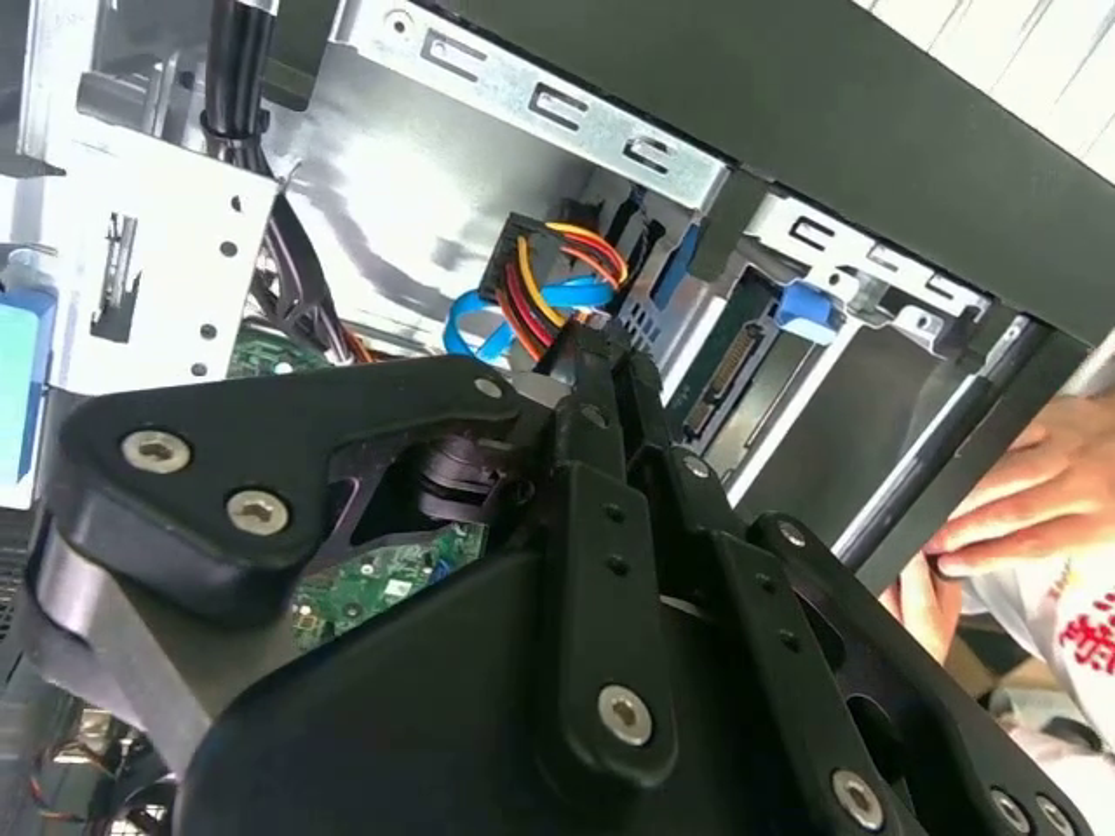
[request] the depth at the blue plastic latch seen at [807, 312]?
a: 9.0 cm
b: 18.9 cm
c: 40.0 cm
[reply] b
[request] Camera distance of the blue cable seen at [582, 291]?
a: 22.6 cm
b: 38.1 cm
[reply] a
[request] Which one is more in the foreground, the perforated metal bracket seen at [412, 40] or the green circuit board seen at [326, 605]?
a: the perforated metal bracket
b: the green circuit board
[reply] a
